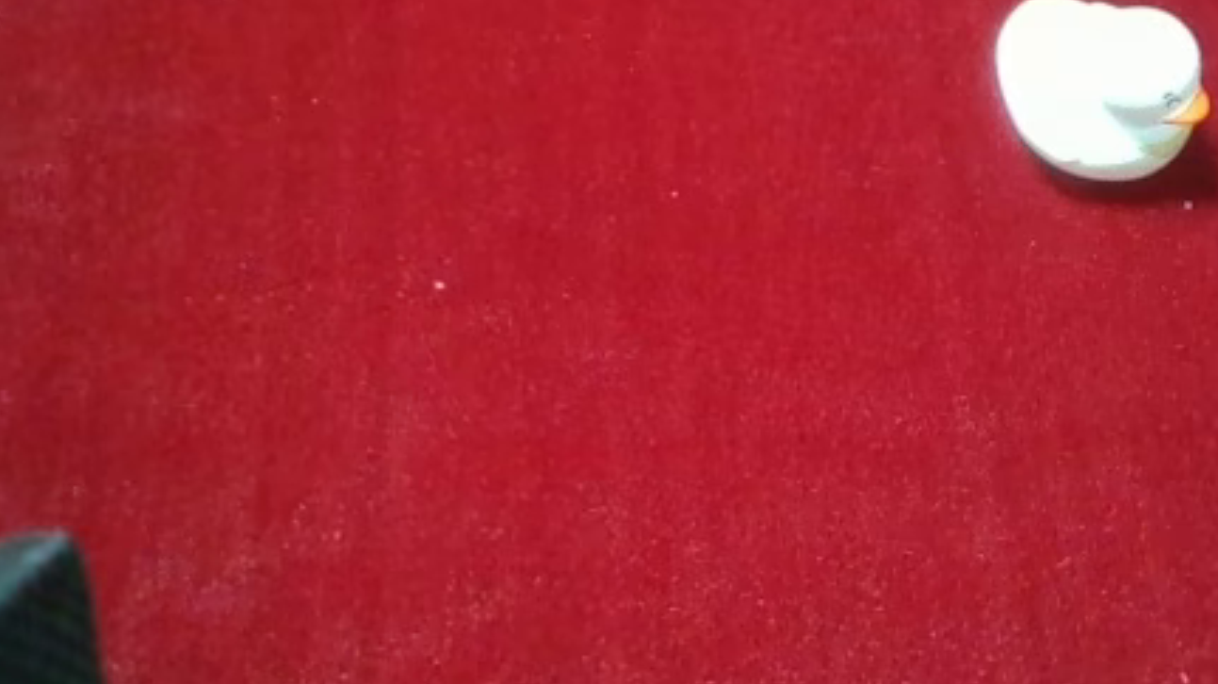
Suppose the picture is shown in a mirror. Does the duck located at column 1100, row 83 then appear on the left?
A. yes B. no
A
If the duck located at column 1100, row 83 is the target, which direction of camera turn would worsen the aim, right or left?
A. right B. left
B
